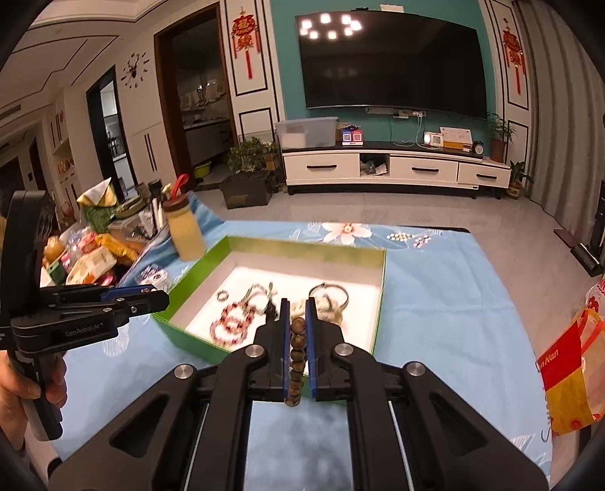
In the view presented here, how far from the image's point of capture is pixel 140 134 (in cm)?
215.3

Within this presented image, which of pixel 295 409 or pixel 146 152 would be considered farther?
pixel 146 152

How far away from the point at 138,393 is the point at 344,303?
0.33 m

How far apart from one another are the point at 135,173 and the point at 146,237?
290.8 cm

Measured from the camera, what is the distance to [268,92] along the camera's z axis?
1746mm

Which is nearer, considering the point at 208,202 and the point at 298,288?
the point at 298,288

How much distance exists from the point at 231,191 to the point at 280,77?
1123mm

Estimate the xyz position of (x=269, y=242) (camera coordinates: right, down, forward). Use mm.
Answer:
(-49, -5, 382)

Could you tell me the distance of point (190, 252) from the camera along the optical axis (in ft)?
1.58

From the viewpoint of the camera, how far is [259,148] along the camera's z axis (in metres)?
1.89

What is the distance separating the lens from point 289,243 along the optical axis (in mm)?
370

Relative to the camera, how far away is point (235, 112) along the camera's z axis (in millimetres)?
1897

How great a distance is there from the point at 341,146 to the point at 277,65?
967 millimetres

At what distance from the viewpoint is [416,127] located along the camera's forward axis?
166.9cm

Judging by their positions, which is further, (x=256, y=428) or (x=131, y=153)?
(x=131, y=153)

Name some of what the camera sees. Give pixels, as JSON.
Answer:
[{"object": "dark bead bracelet", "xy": [297, 354]}]

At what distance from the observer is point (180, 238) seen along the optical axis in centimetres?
46.2

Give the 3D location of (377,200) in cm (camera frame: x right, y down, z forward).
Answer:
(61.6, -35.5, 172.9)
